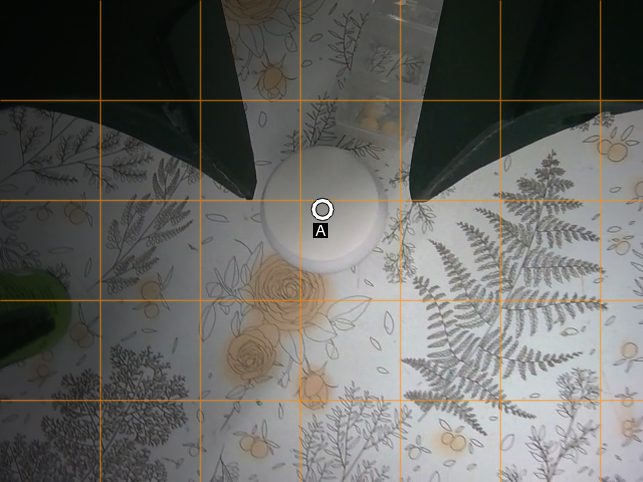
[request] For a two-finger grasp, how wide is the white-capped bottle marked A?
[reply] 4.2cm
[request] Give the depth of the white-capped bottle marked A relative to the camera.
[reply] 13.0cm
